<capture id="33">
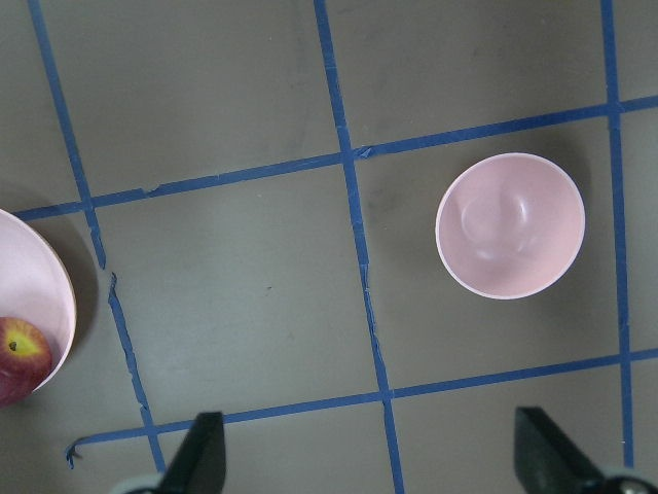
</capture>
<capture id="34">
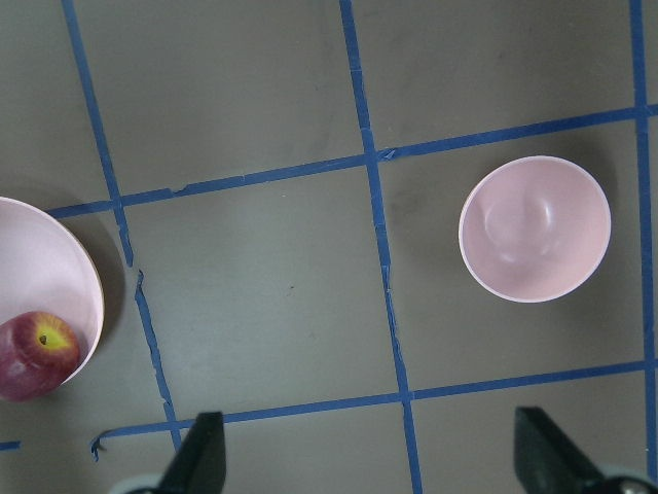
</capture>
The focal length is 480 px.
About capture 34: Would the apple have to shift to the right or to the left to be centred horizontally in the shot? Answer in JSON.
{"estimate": "right"}
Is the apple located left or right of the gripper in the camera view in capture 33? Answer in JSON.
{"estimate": "left"}
